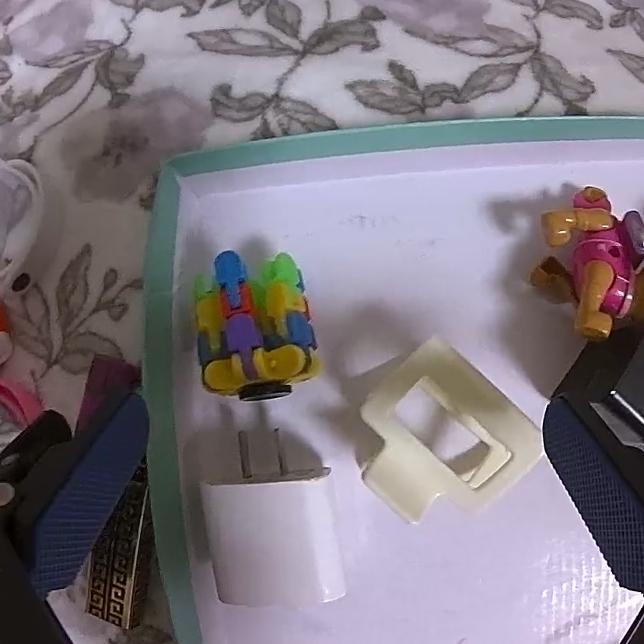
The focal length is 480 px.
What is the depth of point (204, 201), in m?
0.19
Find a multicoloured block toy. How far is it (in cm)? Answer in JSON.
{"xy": [253, 324], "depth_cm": 13.4}
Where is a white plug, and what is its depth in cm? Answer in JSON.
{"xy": [274, 549], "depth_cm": 12.2}
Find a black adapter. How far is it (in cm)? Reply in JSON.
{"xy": [633, 380], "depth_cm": 11.6}
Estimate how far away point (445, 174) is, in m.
0.18
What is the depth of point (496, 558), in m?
0.14
